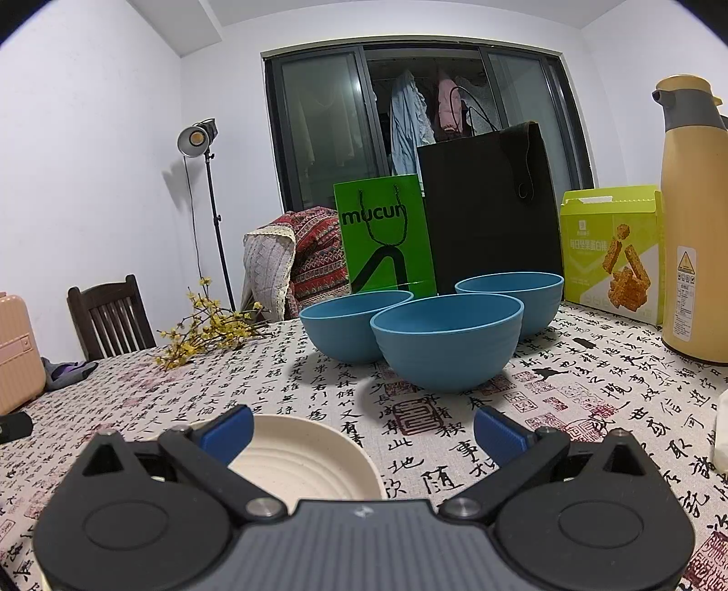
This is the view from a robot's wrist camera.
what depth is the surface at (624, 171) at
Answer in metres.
roughly 1.994 m

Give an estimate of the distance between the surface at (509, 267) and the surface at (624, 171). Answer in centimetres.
roughly 266.0 cm

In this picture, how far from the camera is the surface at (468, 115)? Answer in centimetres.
roughly 255.4 cm

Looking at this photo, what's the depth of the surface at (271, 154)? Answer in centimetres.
roughly 188.7 cm

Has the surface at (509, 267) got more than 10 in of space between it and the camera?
yes

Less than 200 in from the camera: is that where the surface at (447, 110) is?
yes

